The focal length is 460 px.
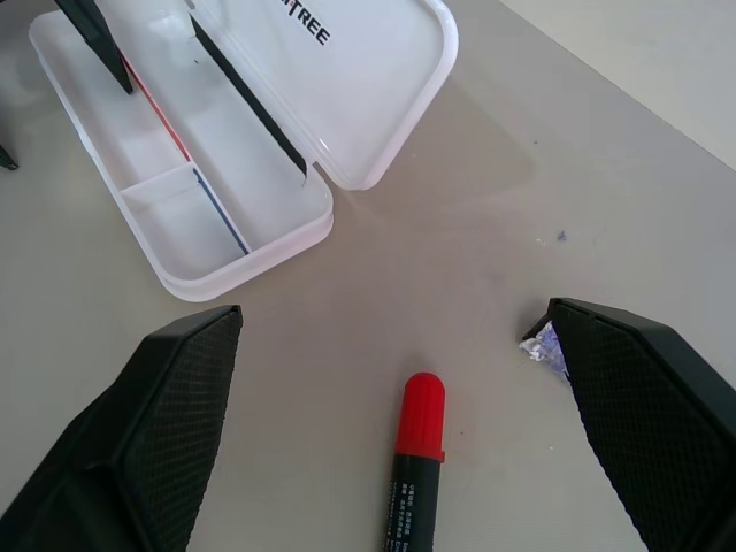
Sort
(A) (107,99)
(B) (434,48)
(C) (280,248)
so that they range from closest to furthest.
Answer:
(B) (434,48) < (C) (280,248) < (A) (107,99)

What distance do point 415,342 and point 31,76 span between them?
26.5cm

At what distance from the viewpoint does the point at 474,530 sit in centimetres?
17.2

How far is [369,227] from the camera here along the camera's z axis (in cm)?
23.0

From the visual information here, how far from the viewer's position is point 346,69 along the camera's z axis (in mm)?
199

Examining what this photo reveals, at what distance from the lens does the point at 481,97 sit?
271mm

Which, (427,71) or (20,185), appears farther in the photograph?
(20,185)

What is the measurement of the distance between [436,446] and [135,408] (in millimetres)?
143

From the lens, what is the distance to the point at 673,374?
64mm

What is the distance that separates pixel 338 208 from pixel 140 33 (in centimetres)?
16.8

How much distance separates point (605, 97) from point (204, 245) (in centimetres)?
25.3

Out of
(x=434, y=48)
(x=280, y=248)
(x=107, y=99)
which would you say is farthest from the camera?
(x=107, y=99)

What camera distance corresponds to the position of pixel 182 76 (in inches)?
10.30

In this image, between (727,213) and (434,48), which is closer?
(434,48)

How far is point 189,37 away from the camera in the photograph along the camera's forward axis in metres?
0.271

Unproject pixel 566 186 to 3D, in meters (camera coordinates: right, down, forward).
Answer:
(0.113, -0.049, 0.245)

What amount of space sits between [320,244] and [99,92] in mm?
157

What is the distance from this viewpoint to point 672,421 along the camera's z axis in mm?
63

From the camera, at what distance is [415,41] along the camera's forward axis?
168mm

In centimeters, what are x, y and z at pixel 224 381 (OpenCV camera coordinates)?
(-2.7, 2.1, 9.1)

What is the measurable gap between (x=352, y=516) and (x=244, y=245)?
0.124m

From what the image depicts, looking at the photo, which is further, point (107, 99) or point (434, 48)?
point (107, 99)

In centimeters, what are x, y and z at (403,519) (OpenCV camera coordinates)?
(1.6, 9.0, 16.6)
